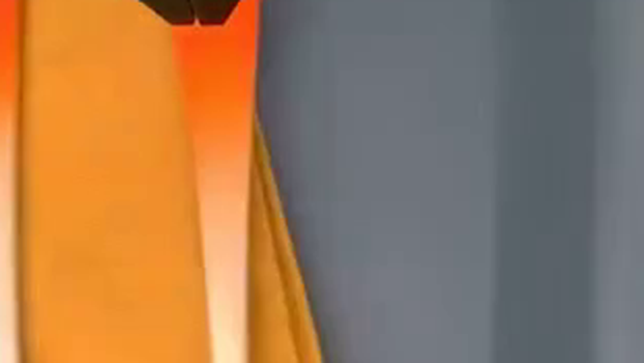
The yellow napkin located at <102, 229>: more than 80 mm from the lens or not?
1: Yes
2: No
1
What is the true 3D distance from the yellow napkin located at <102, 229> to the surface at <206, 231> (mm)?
22 mm
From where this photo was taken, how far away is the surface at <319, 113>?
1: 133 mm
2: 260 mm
1
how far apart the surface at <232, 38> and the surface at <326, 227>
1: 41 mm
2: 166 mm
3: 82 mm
1
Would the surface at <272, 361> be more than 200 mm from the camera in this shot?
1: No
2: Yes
1
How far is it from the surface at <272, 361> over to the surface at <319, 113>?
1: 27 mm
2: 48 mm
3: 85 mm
2
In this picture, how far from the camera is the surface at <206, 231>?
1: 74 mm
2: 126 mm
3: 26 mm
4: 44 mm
2
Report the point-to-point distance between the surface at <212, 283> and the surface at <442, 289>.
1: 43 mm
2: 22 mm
1
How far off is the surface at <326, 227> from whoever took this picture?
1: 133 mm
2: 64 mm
1
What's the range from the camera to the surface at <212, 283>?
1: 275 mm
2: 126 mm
2
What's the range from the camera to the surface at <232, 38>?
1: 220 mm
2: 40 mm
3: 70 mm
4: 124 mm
4
